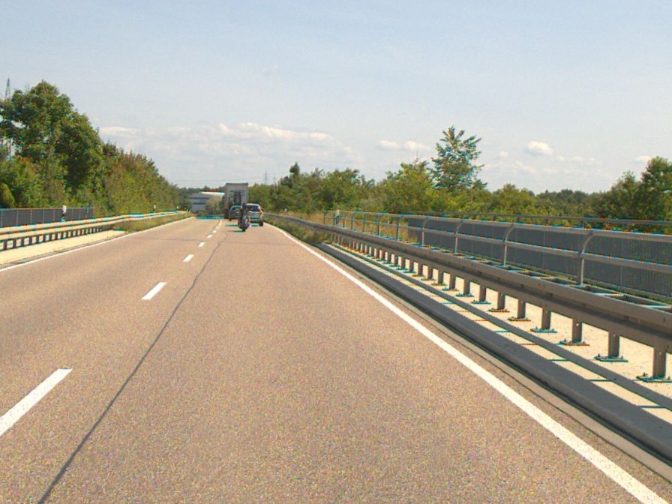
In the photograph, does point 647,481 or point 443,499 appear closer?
point 443,499

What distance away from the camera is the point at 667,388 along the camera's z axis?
9.78 metres

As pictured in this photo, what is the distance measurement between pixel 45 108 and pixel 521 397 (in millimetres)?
62297

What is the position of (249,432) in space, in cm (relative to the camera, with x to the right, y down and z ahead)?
(-58, 114, 811)

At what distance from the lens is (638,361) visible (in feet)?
37.4

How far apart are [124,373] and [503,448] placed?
4154mm

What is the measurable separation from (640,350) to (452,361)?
2.00 metres

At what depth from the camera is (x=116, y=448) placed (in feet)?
24.9

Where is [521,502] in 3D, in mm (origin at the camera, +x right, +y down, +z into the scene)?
(956, 1226, 6356)

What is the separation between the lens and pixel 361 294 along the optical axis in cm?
1984

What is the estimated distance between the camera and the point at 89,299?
18.3 metres

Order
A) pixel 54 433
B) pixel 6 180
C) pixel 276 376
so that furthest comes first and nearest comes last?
1. pixel 6 180
2. pixel 276 376
3. pixel 54 433

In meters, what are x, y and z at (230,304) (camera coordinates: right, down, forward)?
(-1.56, 0.73, 17.87)

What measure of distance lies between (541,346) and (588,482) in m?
5.75

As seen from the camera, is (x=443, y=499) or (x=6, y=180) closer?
(x=443, y=499)

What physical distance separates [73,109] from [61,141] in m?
3.23

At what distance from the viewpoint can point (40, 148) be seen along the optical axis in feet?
222

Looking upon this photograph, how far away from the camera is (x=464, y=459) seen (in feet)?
23.7

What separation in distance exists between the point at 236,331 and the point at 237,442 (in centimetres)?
641

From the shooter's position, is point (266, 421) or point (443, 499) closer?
point (443, 499)

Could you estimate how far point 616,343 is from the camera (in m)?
11.9

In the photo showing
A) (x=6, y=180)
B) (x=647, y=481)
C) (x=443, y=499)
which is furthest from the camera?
(x=6, y=180)

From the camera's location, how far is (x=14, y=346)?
12407 millimetres
